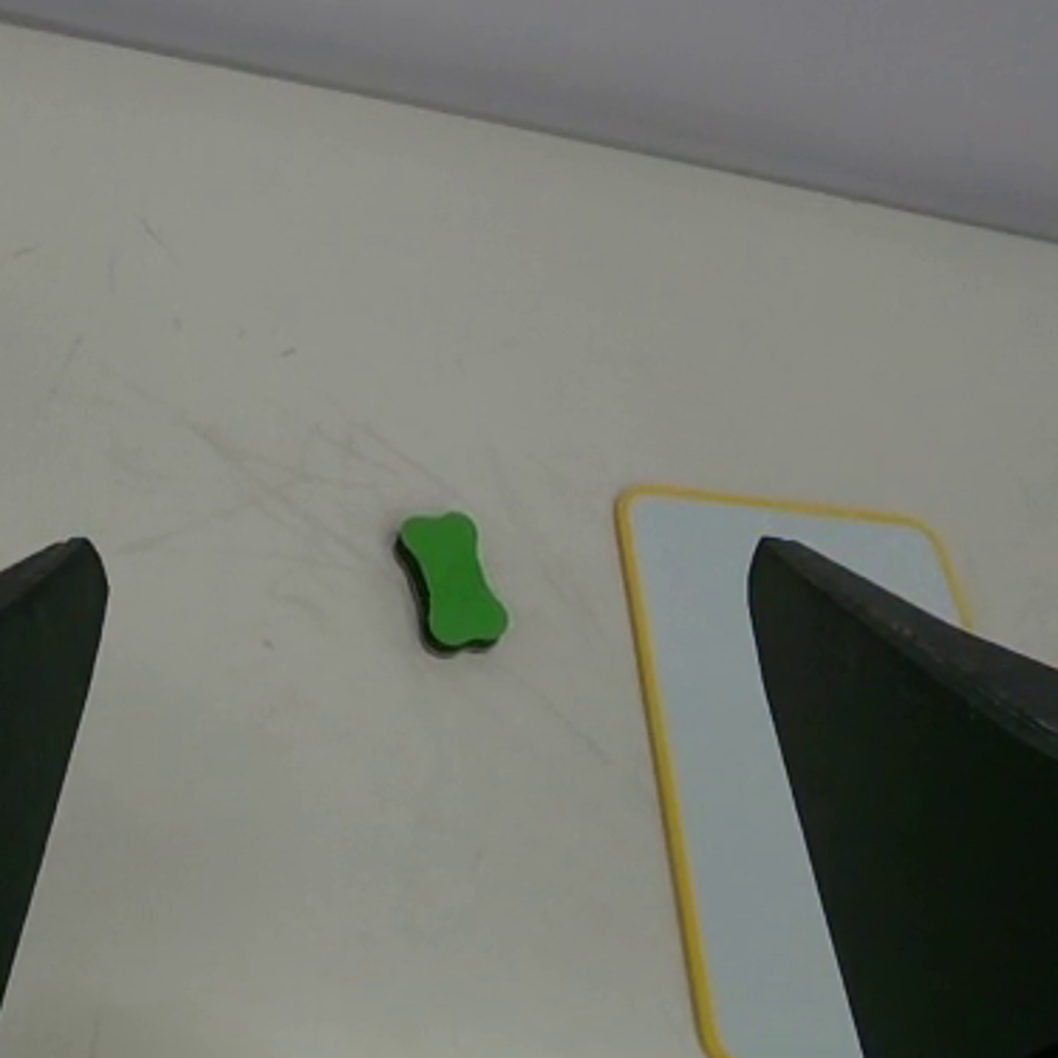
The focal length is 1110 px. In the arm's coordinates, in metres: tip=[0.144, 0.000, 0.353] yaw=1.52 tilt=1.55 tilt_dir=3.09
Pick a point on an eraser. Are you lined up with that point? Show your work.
Eraser: pixel (454, 584)
Spot straight below the gripper: (225, 1033)
Error right in the image ≈ 0.088 m
Error up in the image ≈ 0.203 m
Image right, in the arm's axes = (cos(yaw), sin(yaw)) = (cos(1.52), sin(1.52)) = (0.051, 0.999)
Image up, in the arm's axes = (-sin(yaw), cos(yaw)) = (-0.999, 0.051)
Move = error right × image right + error up × image up = 0.088 × (0.051, 0.999) + 0.203 × (-0.999, 0.051) = (-0.198, 0.098) m
New position = tip + move = (0.144, 0.000) + (-0.198, 0.098) = (-0.054, 0.098) m
Length of the move = √((-0.198)² + 0.098²) = 0.221 m
Lined up (within 0.02 m)? 0.221 ≥ 0.02, so no
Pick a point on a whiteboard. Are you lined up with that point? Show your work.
Whiteboard: pixel (714, 813)
Spot straight below the gripper: (225, 1033)
Error right in the image ≈ 0.218 m
Error up in the image ≈ 0.104 m
Image right, in the arm's axes = (cos(yaw), sin(yaw)) = (cos(1.52), sin(1.52)) = (0.051, 0.999)
Image up, in the arm's axes = (-sin(yaw), cos(yaw)) = (-0.999, 0.051)
Move = error right × image right + error up × image up = 0.218 × (0.051, 0.999) + 0.104 × (-0.999, 0.051) = (-0.093, 0.223) m
New position = tip + move = (0.144, 0.000) + (-0.093, 0.223) = (0.051, 0.223) m
Length of the move = √((-0.093)² + 0.223²) = 0.242 m
Lined up (within 0.02 m)? 0.242 ≥ 0.02, so no
